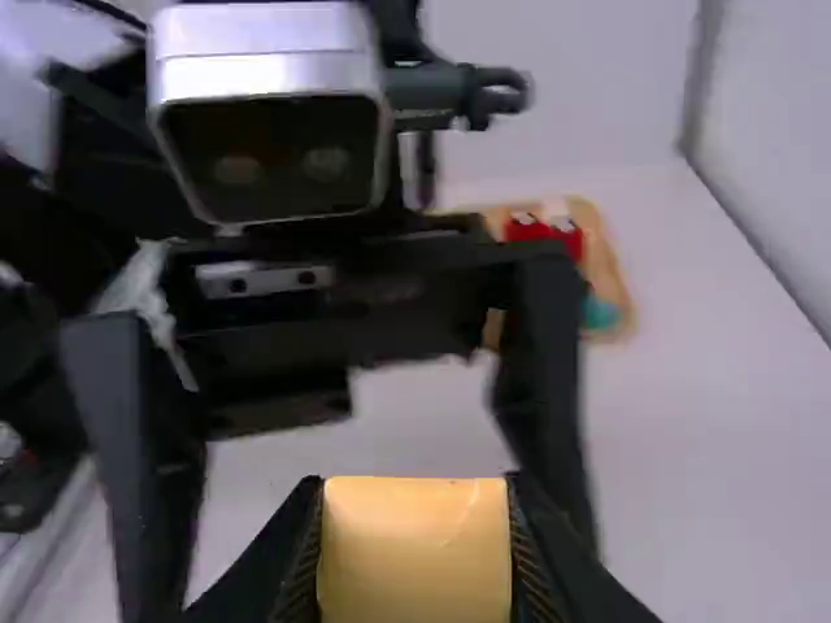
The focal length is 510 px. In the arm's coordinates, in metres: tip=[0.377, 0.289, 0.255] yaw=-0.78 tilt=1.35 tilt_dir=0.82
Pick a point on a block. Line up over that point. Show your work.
Block: pixel (416, 552)
Spot straight below the gripper: (420, 504)
Error right in the image ≈ -0.001 m
Error up in the image ≈ -0.012 m
Image right, in the arm's axes = (cos(yaw), sin(yaw)) = (cos(-0.78), sin(-0.78)) = (0.711, -0.703)
Image up, in the arm's axes = (-sin(yaw), cos(yaw)) = (0.703, 0.711)
Move = error right * image right + error up * image up = -0.001 * (0.711, -0.703) + (-0.012) * (0.703, 0.711) = (-0.009, -0.008) m
Target = tip + move = (0.377, 0.289) + (-0.009, -0.008) = (0.368, 0.281) m
Distance to move = sqrt((-0.009)^2 + (-0.008)^2) = 0.012 m
Lined up before moving (within 0.02 m)? 0.012 < 0.02, so yes
